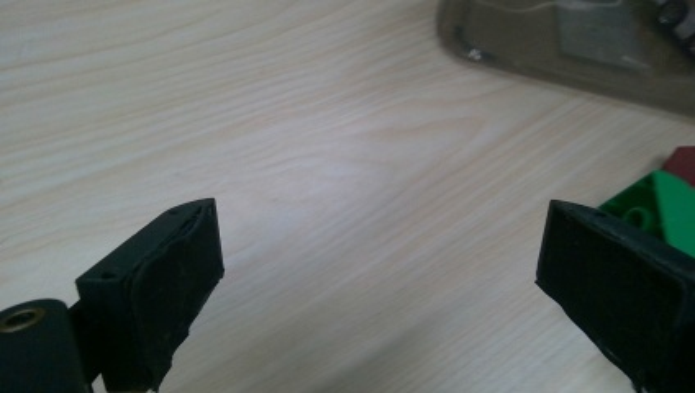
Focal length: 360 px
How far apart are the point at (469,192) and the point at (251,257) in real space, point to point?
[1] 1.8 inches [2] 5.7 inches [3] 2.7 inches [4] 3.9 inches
4
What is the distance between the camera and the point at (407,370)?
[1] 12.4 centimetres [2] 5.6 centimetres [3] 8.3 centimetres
1
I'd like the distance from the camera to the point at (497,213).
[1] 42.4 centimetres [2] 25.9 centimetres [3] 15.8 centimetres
3
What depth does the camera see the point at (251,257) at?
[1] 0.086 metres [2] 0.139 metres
2
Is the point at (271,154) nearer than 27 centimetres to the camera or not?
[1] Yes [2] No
1
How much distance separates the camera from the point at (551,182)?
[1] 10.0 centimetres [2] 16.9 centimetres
2
